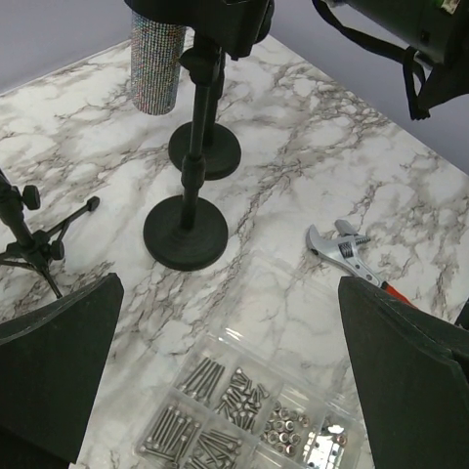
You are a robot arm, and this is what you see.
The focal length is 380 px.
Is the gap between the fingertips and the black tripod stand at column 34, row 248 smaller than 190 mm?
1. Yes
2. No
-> 2
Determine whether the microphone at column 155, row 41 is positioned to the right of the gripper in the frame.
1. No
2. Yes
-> 1
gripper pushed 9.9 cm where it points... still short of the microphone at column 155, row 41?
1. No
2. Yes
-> 2
